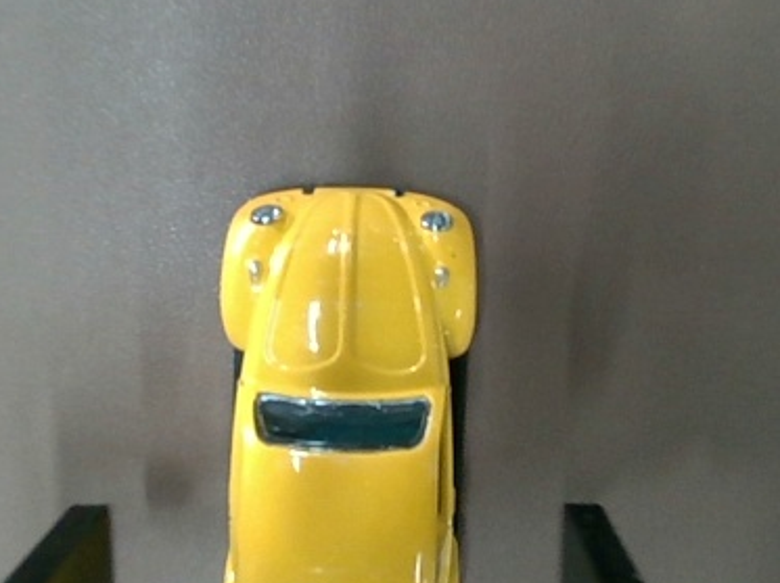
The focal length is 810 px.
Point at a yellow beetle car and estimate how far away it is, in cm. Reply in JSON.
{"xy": [348, 283], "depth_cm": 13.6}
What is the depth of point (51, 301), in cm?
16.3
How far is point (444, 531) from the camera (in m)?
0.140
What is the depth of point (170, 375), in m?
0.165
